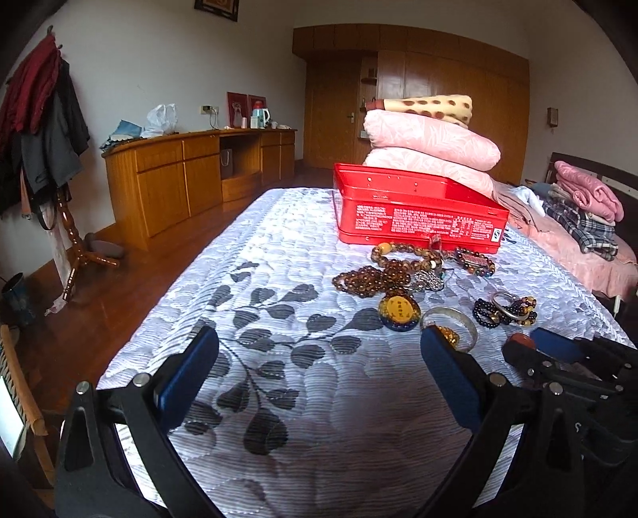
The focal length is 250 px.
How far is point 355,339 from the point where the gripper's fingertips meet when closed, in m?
0.040

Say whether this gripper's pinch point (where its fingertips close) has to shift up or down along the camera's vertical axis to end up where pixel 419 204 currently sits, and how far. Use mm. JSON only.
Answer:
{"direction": "up", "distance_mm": 101}

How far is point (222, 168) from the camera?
1.787m

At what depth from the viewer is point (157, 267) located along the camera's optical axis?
1129 millimetres

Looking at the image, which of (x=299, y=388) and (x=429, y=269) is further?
(x=429, y=269)

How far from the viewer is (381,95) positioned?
2769 mm

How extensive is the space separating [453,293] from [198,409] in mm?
225

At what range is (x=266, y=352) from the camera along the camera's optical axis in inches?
5.65

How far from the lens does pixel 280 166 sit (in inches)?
102.30

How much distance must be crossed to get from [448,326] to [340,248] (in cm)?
15.1

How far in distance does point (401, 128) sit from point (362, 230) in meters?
0.882

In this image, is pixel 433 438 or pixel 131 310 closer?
pixel 433 438

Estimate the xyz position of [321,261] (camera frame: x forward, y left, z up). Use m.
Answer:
(0.246, -0.001, 0.000)

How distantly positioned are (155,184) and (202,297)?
1.432 m

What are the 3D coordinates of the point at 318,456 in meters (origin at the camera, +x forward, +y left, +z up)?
(0.087, 0.001, -0.089)

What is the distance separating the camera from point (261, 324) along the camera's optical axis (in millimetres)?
165

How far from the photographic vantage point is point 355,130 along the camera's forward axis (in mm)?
3522

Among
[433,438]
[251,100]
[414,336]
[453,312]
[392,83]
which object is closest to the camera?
[433,438]

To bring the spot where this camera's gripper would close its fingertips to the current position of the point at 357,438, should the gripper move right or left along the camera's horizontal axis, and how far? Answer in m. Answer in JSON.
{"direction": "right", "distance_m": 0.018}

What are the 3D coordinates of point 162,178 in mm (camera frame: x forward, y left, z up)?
(1216, 974, 513)

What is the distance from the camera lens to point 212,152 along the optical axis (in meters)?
1.567

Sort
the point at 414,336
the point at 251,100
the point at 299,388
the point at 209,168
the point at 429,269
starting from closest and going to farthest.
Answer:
the point at 299,388 < the point at 414,336 < the point at 429,269 < the point at 209,168 < the point at 251,100

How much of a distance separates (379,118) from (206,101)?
1840mm

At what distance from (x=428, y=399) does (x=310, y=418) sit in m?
0.068

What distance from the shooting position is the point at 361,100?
3128mm

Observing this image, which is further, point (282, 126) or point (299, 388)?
point (282, 126)

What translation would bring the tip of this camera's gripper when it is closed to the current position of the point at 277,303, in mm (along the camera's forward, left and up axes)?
(57, 33, 3)
